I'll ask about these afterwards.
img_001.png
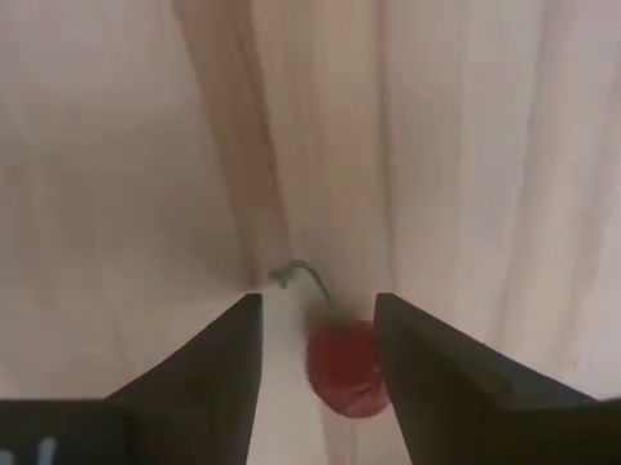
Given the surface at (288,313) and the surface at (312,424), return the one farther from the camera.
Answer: the surface at (312,424)
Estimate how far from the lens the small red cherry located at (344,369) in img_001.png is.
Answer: 111 mm
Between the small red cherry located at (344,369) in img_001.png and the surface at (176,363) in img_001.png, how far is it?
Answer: 57 mm
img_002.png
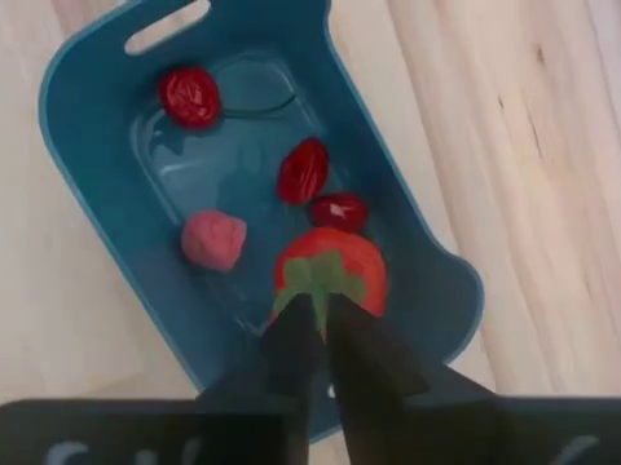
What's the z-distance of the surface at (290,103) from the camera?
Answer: 191 mm
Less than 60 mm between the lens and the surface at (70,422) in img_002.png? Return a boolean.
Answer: true
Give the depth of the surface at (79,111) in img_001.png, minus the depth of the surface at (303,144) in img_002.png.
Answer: -95 mm
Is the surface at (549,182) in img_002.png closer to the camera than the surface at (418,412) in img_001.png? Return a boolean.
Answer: false
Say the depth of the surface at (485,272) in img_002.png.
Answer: 218 mm
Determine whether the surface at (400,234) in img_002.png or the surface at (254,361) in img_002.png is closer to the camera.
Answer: the surface at (254,361) in img_002.png
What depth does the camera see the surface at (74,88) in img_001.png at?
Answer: 84 mm
